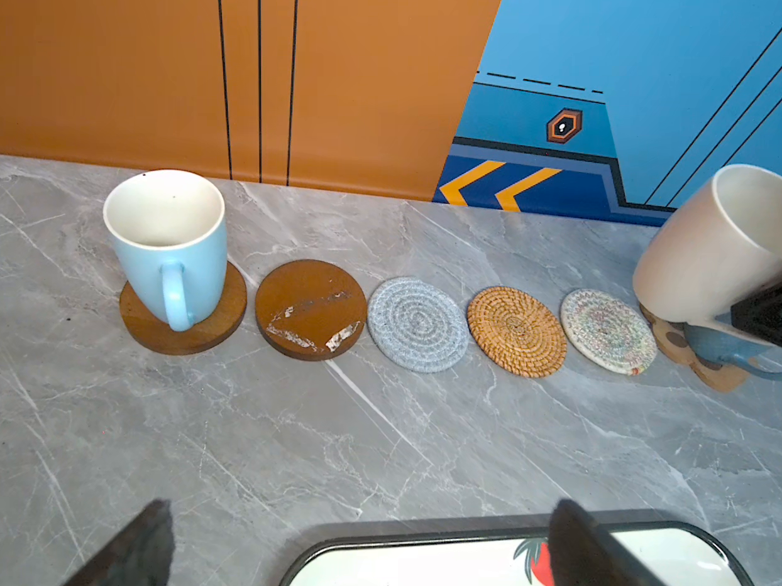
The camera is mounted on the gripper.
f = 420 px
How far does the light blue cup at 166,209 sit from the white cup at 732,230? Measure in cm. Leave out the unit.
40.3
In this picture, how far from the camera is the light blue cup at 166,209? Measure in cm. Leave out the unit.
34.5
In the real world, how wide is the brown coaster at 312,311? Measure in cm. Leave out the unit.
10.7
